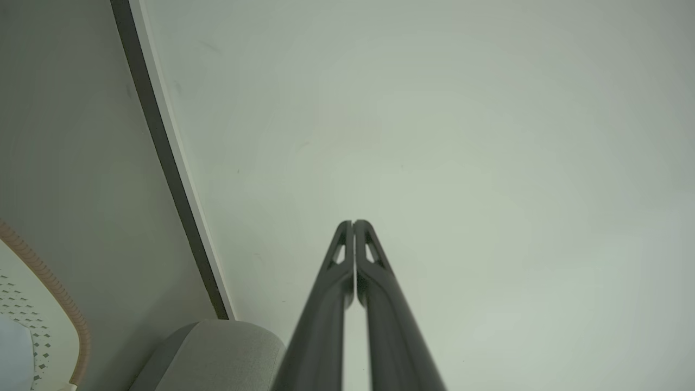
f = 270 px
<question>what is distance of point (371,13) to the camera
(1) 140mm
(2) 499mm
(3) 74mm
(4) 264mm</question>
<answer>(2)</answer>
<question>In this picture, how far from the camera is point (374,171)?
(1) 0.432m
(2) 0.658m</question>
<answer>(2)</answer>
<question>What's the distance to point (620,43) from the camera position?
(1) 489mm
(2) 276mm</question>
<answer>(1)</answer>
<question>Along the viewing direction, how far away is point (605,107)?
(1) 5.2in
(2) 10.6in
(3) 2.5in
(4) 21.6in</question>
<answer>(4)</answer>
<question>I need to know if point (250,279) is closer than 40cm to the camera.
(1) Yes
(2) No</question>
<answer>(2)</answer>
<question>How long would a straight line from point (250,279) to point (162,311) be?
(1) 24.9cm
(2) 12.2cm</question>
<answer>(1)</answer>
